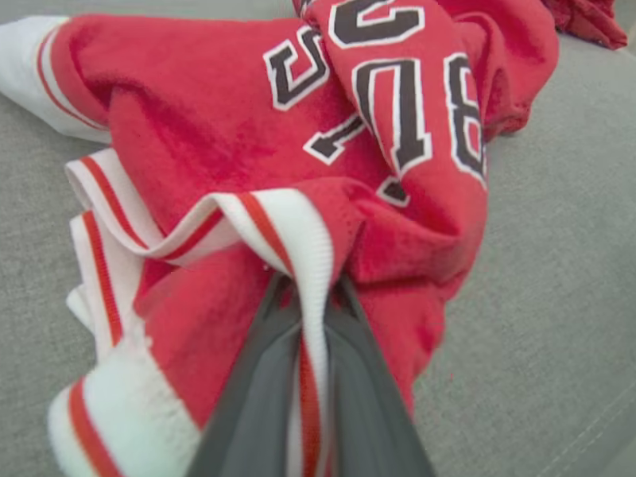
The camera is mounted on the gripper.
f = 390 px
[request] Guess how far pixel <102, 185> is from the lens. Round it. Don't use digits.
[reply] five inches
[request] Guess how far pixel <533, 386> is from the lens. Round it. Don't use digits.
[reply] six inches
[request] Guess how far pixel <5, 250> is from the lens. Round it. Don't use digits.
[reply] five inches
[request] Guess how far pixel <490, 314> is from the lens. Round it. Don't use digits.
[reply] seven inches
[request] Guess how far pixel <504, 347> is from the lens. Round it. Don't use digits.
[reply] six inches
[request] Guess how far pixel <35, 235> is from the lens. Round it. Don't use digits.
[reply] five inches
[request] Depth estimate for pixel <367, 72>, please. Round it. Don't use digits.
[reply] six inches
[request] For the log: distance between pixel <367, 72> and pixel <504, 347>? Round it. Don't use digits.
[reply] five inches
